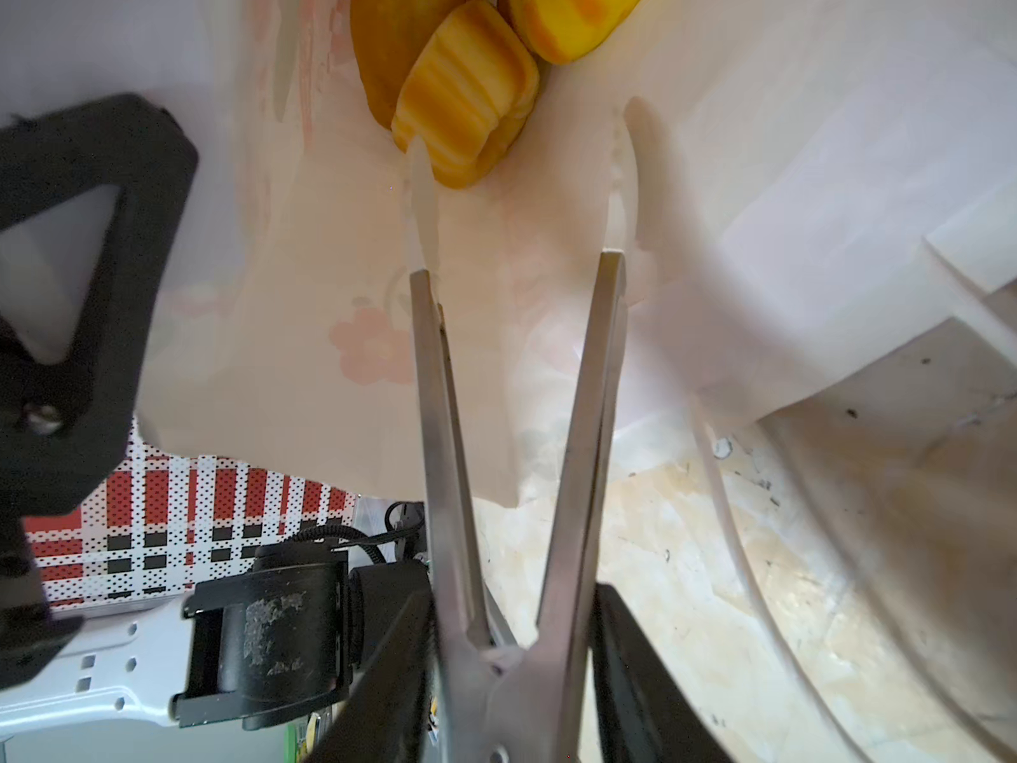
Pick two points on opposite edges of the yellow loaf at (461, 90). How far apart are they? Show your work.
Actual size ≈ 6.7 cm
Endpoints: (419, 55), (516, 136)
Apparent size = √((516 − 419)² + (136 − 55)²) = 126 px
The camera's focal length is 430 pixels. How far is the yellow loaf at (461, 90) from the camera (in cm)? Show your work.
Distance = focal length × actual size / apparent size = 430 × 6.7 / 126 = 22.9 cm
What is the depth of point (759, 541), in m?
0.134
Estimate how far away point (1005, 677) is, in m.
0.089
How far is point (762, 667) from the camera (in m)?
0.131
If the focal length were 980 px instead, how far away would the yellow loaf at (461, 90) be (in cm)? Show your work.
Distance = focal length × actual size / apparent size = 980 × 6.7 / 126 = 52.1 cm
